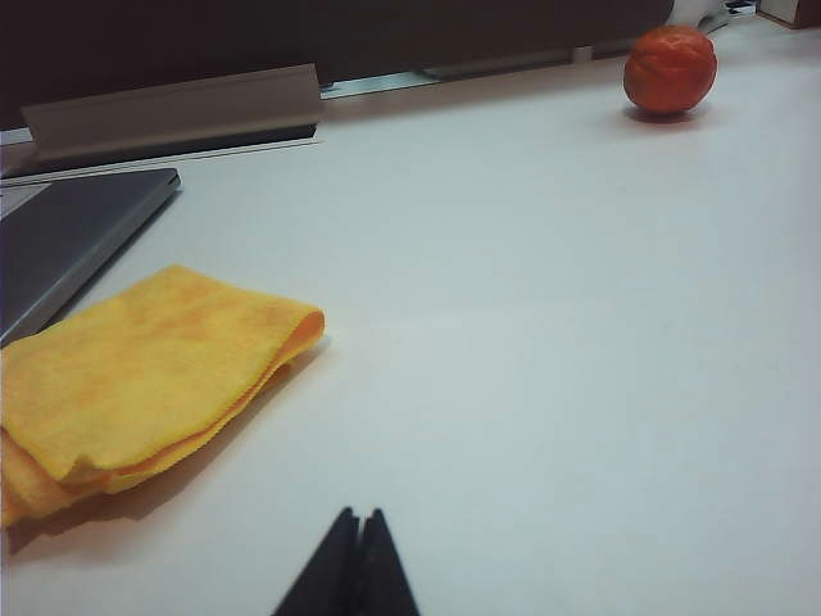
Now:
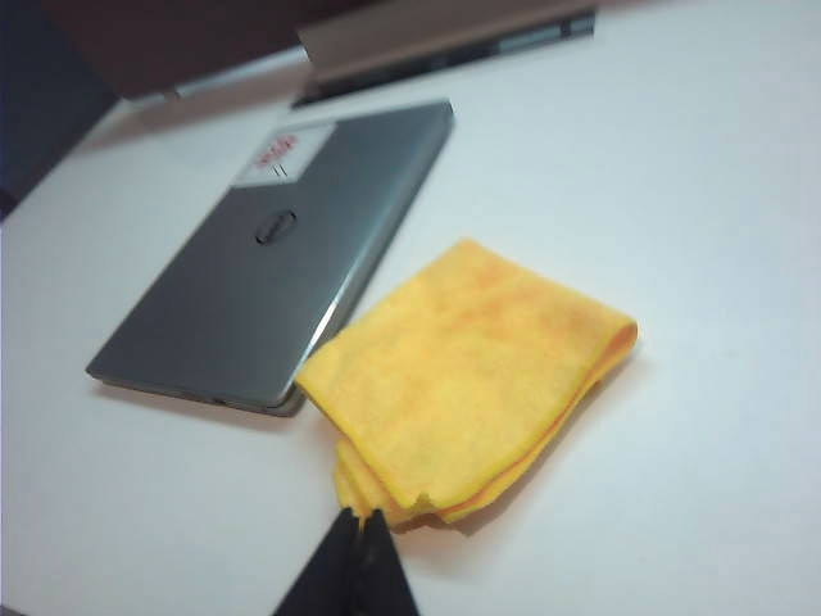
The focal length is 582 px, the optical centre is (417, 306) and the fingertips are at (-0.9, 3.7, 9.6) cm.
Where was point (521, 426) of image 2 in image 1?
[206, 404]
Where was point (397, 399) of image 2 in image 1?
[70, 392]
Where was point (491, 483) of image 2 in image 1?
[167, 451]
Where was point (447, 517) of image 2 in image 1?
[112, 482]
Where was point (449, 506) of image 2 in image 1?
[115, 468]
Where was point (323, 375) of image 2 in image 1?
out of view
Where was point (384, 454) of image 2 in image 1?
[44, 437]
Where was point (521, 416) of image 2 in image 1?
[208, 397]
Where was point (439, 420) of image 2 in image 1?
[117, 407]
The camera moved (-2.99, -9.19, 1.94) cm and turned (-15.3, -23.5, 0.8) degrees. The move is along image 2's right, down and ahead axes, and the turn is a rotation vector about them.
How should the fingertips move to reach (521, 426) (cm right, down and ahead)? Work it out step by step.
In image 1: (206, 404)
Lens distortion: small
Corrected for the turn = (206, 404) rotated by (15.3, 23.5, -0.8) degrees = (456, 245)
Shift in y = 245 - 426 = -181 px
Pixels from centre = 245 - 306 = -61 px
Depth = (focal length · move down - pixels from centre · move ahead) / shift = (582 · (-9.19) - (-61) · 1.94) / (-181) = (-5348.58 - (-118.34)) / (-181) = -5230.24 / (-181) = 28.9 cm
Right of the camera = (x - centre x) · depth / focal length = (521 - 417) · 28.9 / 582 = 5.2 cm
Down from the camera = (y - centre y) · depth / focal length = (426 - 306) · 28.9 / 582 = 6.0 cm
Offset = (right, down, depth) - fingertips = (5.2, 6.0, 28.9) - (-0.9, 3.7, 9.6) = (6.1, 2.3, 19.3) cm
Between the fingers? no
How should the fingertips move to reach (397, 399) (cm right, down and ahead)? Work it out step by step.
In image 1: (70, 392)
Lens distortion: small
Corrected for the turn = (70, 392) rotated by (15.3, 23.5, -0.8) degrees = (344, 235)
Shift in y = 235 - 399 = -164 px
Pixels from centre = 235 - 306 = -71 px
Depth = (focal length · move down - pixels from centre · move ahead) / shift = (582 · (-9.19) - (-71) · 1.94) / (-164) = (-5348.58 - (-137.74)) / (-164) = -5210.84 / (-164) = 31.8 cm
Right of the camera = (x - centre x) · depth / focal length = (397 - 417) · 31.8 / 582 = -1.1 cm
Down from the camera = (y - centre y) · depth / focal length = (399 - 306) · 31.8 / 582 = 5.1 cm
Offset = (right, down, depth) - fingertips = (-1.1, 5.1, 31.8) - (-0.9, 3.7, 9.6) = (-0.2, 1.4, 22.2) cm
Between the fingers? no
